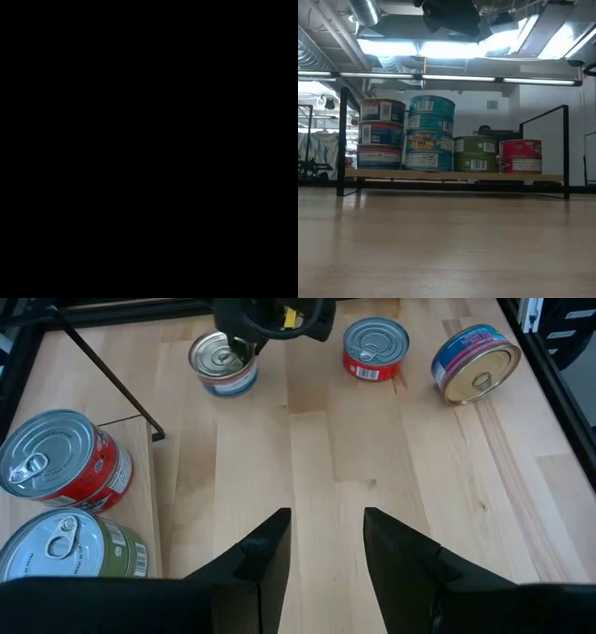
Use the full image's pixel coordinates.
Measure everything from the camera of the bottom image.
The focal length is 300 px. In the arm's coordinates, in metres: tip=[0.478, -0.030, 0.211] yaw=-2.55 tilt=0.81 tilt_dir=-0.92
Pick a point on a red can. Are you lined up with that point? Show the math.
Red can: at (65, 471)
Going straight down, the gripper lands at: (327, 582)
Error right in the picture ≈ -0.218 m
Error up in the picture ≈ 0.079 m
Picture right, in the arm's axes = (cos(yaw), sin(yaw)) = (cos(-2.55), sin(-2.55)) = (-0.830, -0.558)
Picture up, in the arm's axes = (-sin(yaw), cos(yaw)) = (0.558, -0.830)
Move = error right · picture right + error up · picture up = -0.218 · (-0.830, -0.558) + 0.079 · (0.558, -0.830) = (0.225, 0.056) m
New position = tip + move = (0.478, -0.030) + (0.225, 0.056) = (0.703, 0.026) m
Length of the move = √(0.225² + 0.056²) = 0.232 m
Lined up (within 0.02 m)? 0.232 ≥ 0.02, so no
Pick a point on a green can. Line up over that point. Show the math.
Green can: at (70, 544)
Going straight down, the gripper lands at: (327, 582)
Error right in the picture ≈ -0.194 m
Error up in the picture ≈ 0.017 m
Picture right, in the arm's axes = (cos(yaw), sin(yaw)) = (cos(-2.55), sin(-2.55)) = (-0.830, -0.558)
Picture up, in the arm's axes = (-sin(yaw), cos(yaw)) = (0.558, -0.830)
Move = error right · picture right + error up · picture up = -0.194 · (-0.830, -0.558) + 0.017 · (0.558, -0.830) = (0.171, 0.094) m
New position = tip + move = (0.478, -0.030) + (0.171, 0.094) = (0.649, 0.064) m
Length of the move = √(0.171² + 0.094²) = 0.195 m
Lined up before moving (within 0.02 m)? 0.195 ≥ 0.02, so no
